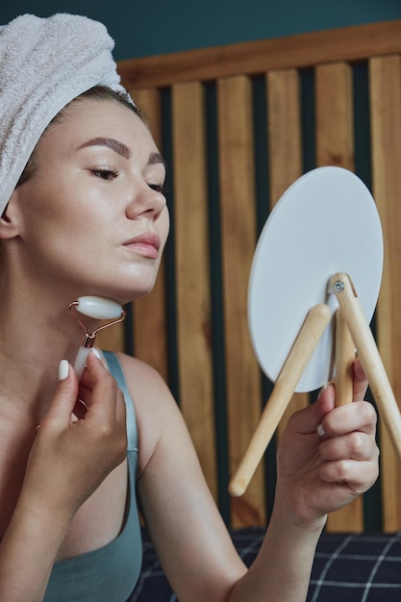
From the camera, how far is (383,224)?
76.3 inches

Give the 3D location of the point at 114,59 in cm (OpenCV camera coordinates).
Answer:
(-25, -71, 234)

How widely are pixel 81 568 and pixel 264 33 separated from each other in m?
1.53

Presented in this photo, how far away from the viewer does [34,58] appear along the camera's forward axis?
1.01 m

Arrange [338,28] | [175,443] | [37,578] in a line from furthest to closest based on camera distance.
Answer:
[338,28] → [175,443] → [37,578]

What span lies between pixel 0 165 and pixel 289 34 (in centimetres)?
134

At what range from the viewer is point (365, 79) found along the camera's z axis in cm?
207

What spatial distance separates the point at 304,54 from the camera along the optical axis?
6.63 ft

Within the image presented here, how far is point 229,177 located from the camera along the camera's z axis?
2121 mm

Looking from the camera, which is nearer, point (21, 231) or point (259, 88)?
point (21, 231)

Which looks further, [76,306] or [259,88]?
[259,88]

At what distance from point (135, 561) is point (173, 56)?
1425 mm

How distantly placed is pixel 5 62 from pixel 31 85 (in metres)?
0.06

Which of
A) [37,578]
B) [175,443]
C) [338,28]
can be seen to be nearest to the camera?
[37,578]

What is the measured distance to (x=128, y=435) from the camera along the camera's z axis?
4.03ft

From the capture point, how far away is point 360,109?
6.84ft

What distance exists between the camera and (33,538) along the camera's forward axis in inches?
35.0

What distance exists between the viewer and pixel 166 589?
156cm

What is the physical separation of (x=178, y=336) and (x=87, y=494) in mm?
1245

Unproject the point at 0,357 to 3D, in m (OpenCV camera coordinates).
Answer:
(-0.27, 0.08, 1.10)

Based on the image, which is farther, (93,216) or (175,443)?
(175,443)

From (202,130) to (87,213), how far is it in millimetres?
1305

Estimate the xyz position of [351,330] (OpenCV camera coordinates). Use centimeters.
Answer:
(15, 3, 78)
